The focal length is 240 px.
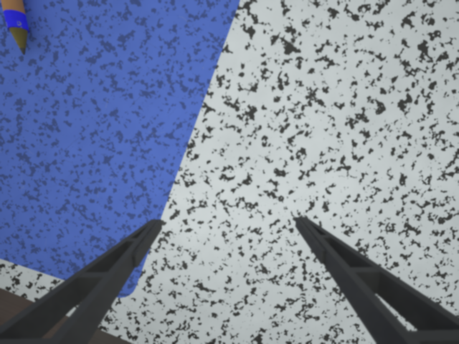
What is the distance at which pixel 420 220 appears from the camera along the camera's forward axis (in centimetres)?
20.9

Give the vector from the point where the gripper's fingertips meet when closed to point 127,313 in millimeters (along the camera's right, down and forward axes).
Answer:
(-95, 100, 70)

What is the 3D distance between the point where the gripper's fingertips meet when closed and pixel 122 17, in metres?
0.172

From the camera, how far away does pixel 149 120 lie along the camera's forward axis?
0.629ft

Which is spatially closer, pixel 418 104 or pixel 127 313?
pixel 418 104

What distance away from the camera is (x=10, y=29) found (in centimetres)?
16.9

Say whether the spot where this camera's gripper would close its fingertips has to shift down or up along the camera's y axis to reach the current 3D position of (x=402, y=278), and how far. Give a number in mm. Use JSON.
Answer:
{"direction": "down", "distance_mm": 66}

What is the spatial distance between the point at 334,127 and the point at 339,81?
3.6 cm

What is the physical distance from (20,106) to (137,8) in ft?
0.398

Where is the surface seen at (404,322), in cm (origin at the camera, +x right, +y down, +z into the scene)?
(16.7, 14.4, 22.6)

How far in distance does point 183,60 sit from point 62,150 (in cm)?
12.4

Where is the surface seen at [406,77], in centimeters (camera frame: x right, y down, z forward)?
(14.1, -7.5, 18.8)

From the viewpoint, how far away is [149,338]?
0.227 m

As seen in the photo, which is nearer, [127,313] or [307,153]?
[307,153]

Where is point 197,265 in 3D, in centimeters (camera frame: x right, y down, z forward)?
(-2.9, 8.5, 21.4)

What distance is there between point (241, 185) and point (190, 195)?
45mm

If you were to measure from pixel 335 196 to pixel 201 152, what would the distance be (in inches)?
4.79

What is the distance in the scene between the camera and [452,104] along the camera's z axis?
19.2cm

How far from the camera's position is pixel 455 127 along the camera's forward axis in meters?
0.195

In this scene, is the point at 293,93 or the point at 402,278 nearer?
the point at 293,93

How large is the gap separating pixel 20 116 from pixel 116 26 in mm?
106

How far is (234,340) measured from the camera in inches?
8.98

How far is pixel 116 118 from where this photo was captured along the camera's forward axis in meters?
0.191

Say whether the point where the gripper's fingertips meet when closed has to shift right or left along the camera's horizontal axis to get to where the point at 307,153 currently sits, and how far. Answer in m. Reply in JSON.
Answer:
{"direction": "right", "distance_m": 0.066}

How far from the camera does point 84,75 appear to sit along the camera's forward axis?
0.609 feet
